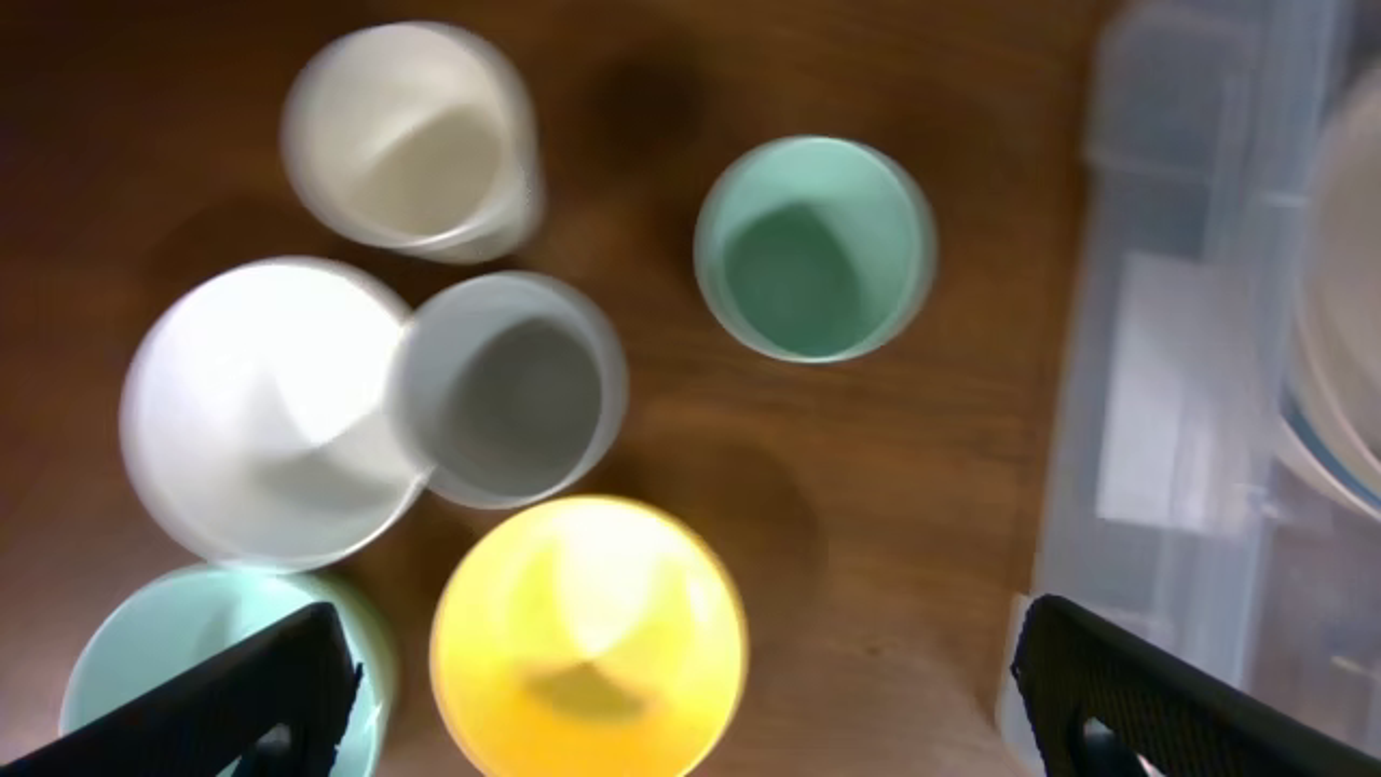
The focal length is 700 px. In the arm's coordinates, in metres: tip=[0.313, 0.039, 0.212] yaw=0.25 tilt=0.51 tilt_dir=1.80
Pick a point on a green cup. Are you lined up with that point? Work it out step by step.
Green cup: at (816, 227)
Where the gripper would land: (682, 491)
Offset right in the picture ≈ 0.058 m
Offset up in the picture ≈ 0.116 m
Picture right, in the arm's axes = (cos(yaw), sin(yaw)) = (cos(0.25), sin(0.25)) = (0.969, 0.247)
Picture up, in the arm's axes = (-sin(yaw), cos(yaw)) = (-0.247, 0.969)
Move = offset right · picture right + offset up · picture up = 0.058 · (0.969, 0.247) + 0.116 · (-0.247, 0.969) = (0.028, 0.127) m
Target = tip + move = (0.313, 0.039) + (0.028, 0.127) = (0.341, 0.166) m
Length of the move = √(0.028² + 0.127²) = 0.130 m
Lined up (within 0.02 m)? 0.130 ≥ 0.02, so no
